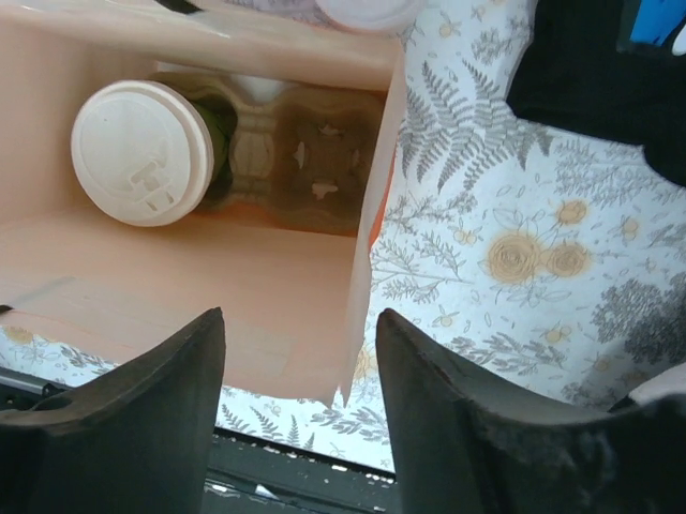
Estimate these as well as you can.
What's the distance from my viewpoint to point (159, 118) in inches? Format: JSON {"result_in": 10.4}
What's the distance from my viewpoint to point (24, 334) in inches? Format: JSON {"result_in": 18.7}
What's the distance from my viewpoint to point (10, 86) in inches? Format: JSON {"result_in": 9.0}
